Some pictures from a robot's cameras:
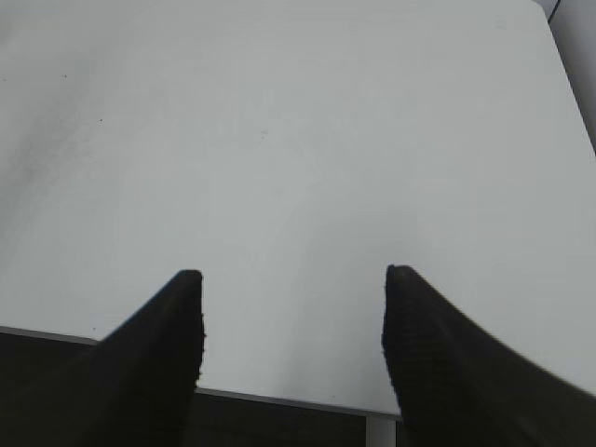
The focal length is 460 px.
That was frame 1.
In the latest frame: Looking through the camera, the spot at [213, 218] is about 41.6 centimeters away.
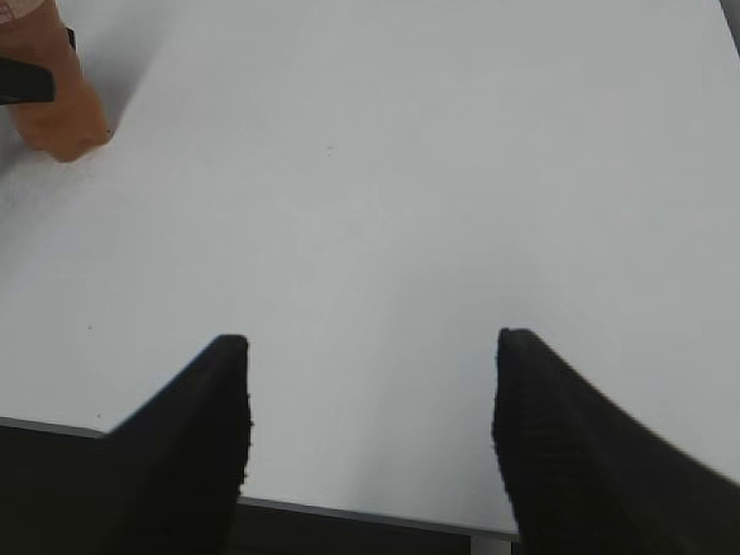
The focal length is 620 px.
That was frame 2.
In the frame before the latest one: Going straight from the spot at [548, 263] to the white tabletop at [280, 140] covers 27.4 centimeters.
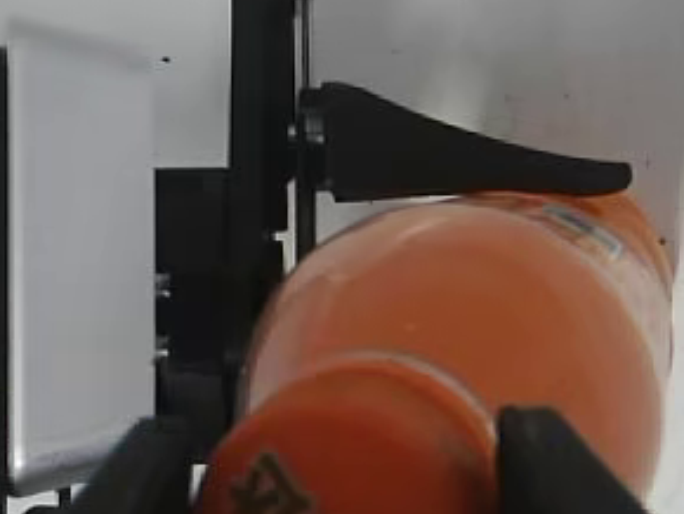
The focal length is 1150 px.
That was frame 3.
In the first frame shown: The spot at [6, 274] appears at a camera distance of 37.9 centimeters.
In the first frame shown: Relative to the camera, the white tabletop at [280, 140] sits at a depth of 47.6 centimeters.
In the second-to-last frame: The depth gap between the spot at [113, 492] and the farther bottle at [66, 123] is 36.8 centimeters.
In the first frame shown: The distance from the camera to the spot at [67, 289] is 37.2 centimeters.
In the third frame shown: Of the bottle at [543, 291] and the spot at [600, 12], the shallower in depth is the bottle at [543, 291].
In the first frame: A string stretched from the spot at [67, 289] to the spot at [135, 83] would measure 25.8 centimeters.
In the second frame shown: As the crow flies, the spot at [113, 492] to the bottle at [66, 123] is 43.3 centimeters.
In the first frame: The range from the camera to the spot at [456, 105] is 51.3 centimeters.
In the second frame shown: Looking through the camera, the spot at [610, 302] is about 40.3 centimeters away.
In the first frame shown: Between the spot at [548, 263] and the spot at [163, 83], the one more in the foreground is the spot at [548, 263].
